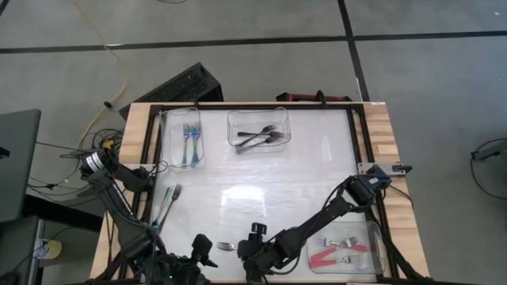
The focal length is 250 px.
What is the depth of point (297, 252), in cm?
68.4
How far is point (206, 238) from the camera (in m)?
0.673
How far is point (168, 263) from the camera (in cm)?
60.7
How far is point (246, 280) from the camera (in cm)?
76.8
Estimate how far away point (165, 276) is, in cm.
54.4
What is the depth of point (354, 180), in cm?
69.8
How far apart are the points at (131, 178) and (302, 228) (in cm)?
57.7
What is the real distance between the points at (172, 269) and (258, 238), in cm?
31.4
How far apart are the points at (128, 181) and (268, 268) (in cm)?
53.7
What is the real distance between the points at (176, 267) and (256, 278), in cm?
21.6
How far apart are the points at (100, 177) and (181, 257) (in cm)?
28.1
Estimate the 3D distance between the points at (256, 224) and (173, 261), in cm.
30.9
